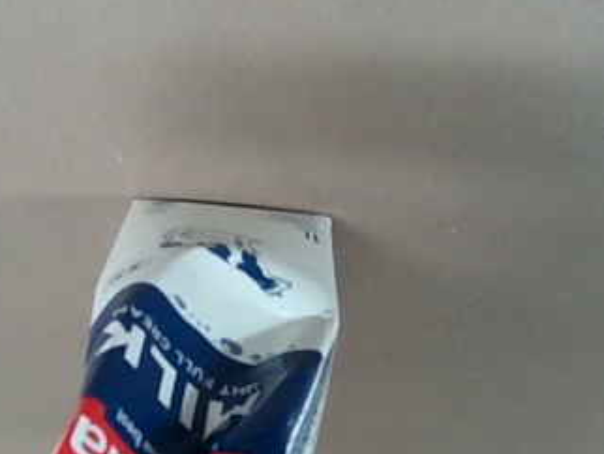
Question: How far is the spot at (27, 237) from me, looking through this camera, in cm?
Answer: 27.5

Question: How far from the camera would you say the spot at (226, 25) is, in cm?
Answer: 25.9

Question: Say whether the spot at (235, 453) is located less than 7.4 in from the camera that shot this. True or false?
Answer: True

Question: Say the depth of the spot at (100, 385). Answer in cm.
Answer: 14.1

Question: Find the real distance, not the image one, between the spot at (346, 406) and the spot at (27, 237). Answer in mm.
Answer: 149

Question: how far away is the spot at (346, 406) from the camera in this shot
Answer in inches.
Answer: 12.1

